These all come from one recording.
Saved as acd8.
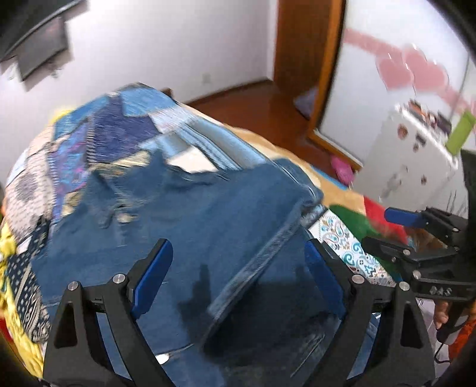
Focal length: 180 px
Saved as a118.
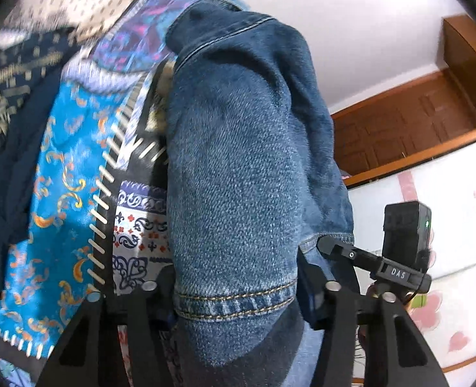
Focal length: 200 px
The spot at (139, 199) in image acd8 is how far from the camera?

0.262 metres

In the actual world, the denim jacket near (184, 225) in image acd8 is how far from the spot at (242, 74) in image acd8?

1.949 metres

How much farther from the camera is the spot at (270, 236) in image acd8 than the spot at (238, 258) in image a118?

0.133 metres

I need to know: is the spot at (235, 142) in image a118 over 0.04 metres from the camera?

yes

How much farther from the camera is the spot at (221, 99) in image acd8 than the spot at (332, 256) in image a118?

1.479 metres

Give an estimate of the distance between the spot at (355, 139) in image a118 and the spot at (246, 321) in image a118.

2.084 metres

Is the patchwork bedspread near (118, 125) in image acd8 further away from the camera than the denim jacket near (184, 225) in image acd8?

yes

